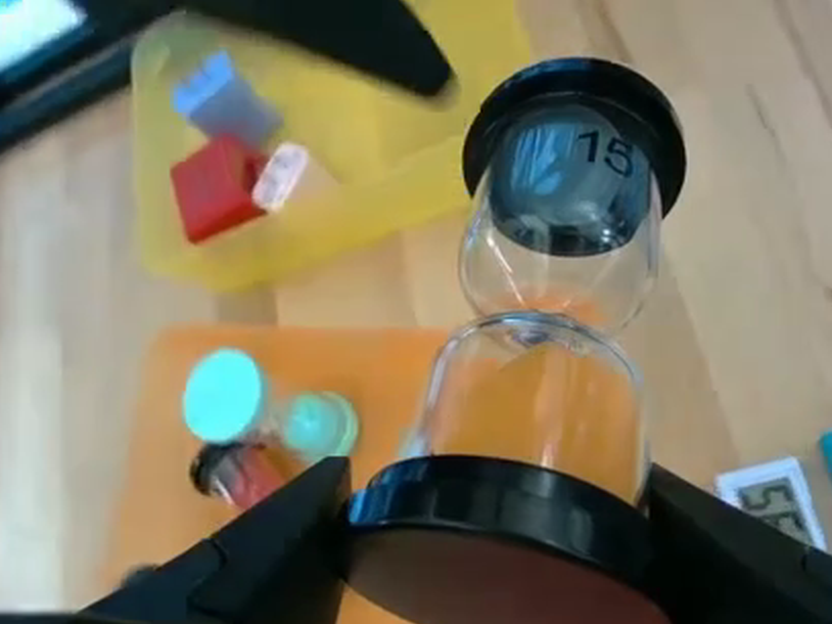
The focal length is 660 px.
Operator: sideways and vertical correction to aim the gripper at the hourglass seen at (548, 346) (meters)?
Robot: 0.008 meters to the right, 0.027 meters up
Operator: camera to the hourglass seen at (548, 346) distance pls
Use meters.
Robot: 0.093 meters
